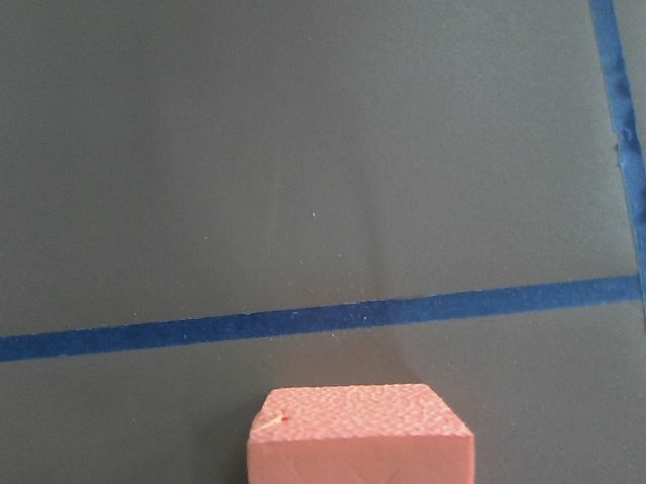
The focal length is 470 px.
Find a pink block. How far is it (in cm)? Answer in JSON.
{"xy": [385, 434], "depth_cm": 12.3}
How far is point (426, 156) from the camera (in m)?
0.19
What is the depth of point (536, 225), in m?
0.18
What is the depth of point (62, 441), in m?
0.18
